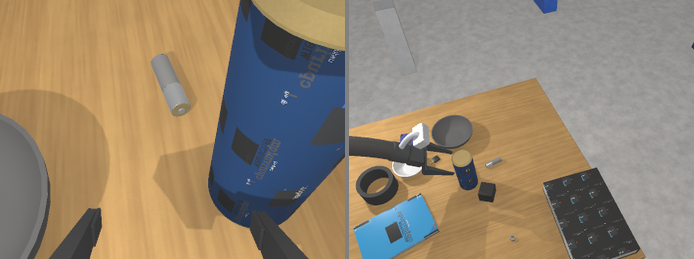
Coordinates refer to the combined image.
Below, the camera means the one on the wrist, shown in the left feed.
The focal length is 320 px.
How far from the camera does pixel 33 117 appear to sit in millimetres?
226

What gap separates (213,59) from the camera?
255 millimetres

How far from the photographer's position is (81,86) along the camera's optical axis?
242 millimetres

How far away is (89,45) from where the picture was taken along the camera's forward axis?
268mm

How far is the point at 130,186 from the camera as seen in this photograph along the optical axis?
0.194 metres

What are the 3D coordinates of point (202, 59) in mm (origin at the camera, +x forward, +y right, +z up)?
(255, 23, 55)

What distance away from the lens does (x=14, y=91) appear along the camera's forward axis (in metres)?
0.241

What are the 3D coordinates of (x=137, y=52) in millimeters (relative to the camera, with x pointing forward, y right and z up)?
(262, -29, 62)

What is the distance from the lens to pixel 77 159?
0.205m

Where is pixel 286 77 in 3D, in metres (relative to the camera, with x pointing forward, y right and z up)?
(0.084, 0.029, 0.013)

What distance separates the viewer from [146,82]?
0.243 metres

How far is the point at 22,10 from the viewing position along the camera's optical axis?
29.8cm
